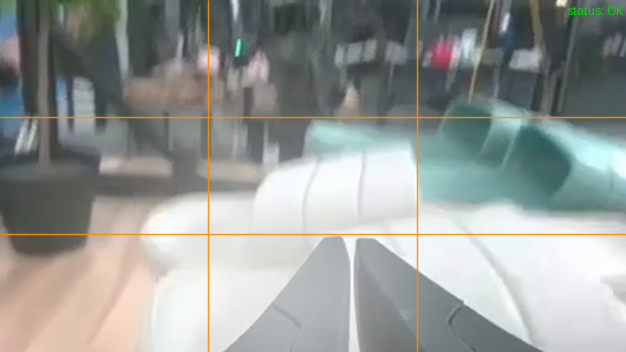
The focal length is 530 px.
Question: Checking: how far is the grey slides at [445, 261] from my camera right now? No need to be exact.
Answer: ~162 millimetres.

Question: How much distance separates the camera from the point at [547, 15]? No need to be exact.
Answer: ~4829 millimetres.

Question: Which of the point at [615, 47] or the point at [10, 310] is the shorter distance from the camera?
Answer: The point at [10, 310].

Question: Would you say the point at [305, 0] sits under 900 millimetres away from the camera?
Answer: Yes.

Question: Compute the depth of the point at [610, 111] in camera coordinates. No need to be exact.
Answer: ~4899 millimetres.

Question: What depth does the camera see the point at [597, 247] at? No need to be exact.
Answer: ~251 millimetres.

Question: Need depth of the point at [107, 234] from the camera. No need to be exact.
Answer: ~647 millimetres.

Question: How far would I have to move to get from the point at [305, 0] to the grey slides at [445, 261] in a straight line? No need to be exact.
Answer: ~478 millimetres.

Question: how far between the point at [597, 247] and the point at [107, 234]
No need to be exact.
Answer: ~555 millimetres.

